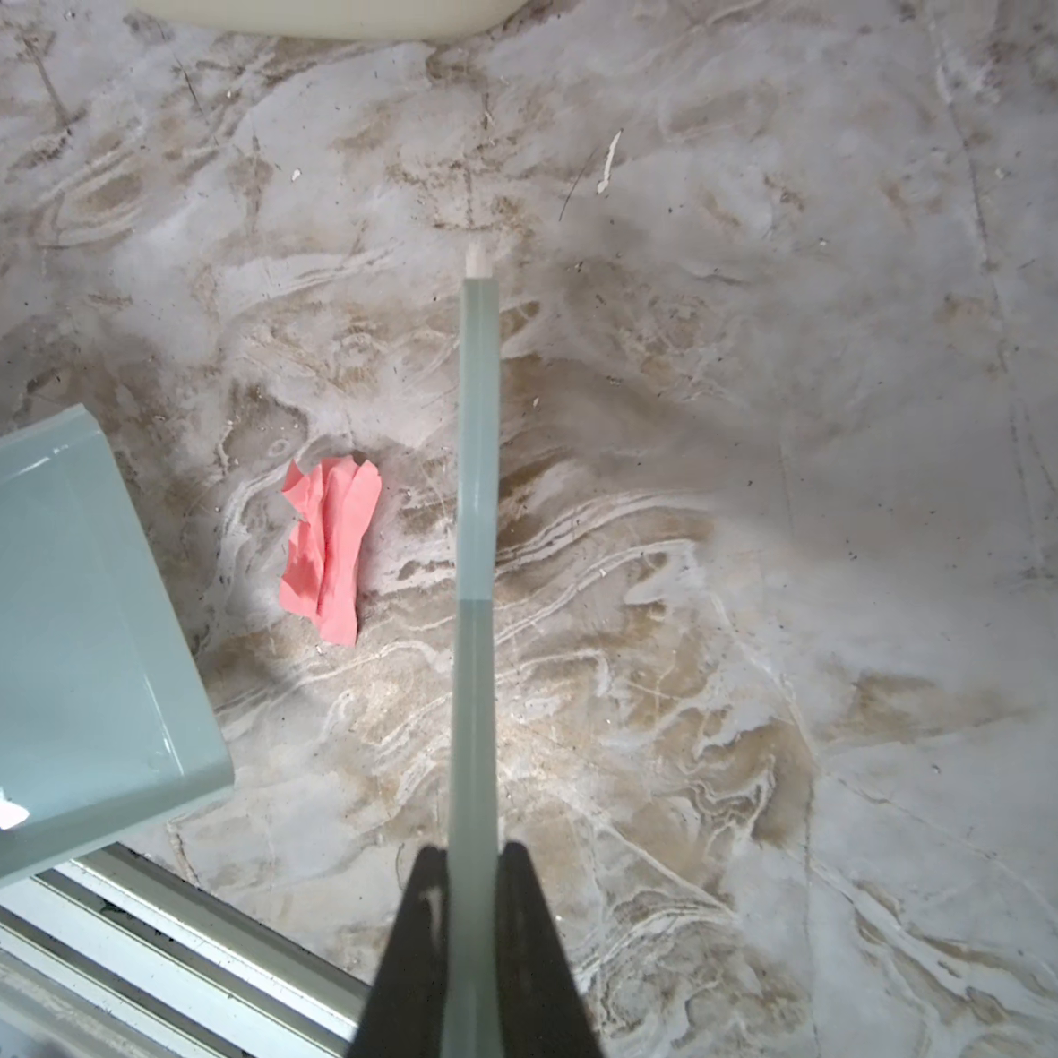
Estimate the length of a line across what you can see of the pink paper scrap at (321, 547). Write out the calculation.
True size ≈ 6.0 cm
Edges: (310, 619), (337, 457)
Apparent size = √((337 - 310)² + (619 - 457)²) = 164 px
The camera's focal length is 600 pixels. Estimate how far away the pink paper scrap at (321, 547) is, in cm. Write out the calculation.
Depth = focal length · true size / apparent size = 600 · 6.0 / 164 = 22.0 cm
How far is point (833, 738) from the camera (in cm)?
21.3
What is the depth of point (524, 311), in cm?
21.2
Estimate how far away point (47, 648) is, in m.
0.209
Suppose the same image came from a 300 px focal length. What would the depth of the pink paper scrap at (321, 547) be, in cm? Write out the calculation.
Depth = focal length · true size / apparent size = 300 · 6.0 / 164 = 11.0 cm
